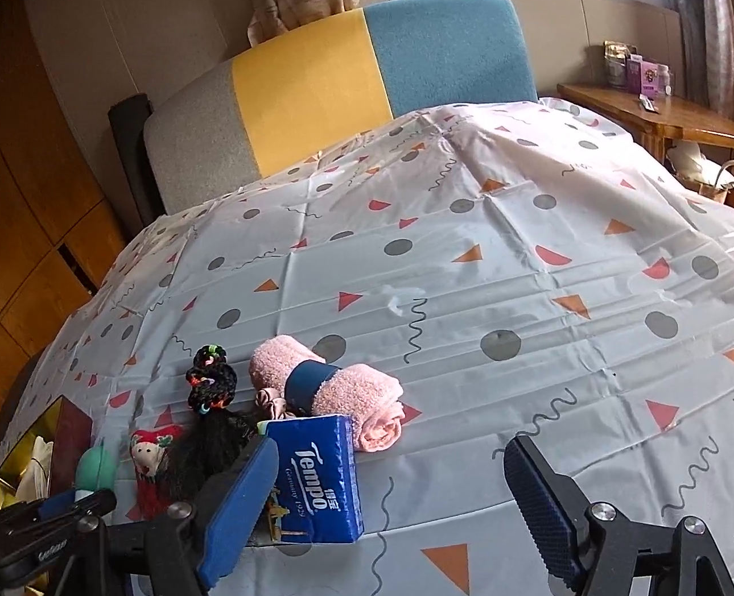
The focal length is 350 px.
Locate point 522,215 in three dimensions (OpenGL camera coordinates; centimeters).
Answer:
(16.8, 9.4, -35.1)

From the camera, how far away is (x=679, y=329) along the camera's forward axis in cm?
19.6

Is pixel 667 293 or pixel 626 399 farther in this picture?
pixel 667 293

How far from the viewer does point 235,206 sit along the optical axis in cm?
61.2

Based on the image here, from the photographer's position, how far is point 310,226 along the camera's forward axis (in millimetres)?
509

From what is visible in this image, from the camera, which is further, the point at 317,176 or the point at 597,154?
the point at 317,176

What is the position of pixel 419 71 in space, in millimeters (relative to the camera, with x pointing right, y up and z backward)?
(116, 561, -722)

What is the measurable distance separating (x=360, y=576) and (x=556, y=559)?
0.14m

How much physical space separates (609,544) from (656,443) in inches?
6.61

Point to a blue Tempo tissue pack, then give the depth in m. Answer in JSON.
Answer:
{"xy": [319, 481], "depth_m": 0.166}

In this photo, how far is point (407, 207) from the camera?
1.453 ft

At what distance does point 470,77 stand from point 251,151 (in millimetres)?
594

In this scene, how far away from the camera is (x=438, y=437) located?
8.14 inches

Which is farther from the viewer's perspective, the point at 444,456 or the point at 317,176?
the point at 317,176

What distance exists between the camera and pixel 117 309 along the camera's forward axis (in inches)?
20.81

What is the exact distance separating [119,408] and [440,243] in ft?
1.35

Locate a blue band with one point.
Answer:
[308, 385]

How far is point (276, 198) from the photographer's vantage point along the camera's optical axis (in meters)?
0.61

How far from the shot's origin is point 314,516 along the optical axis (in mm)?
160
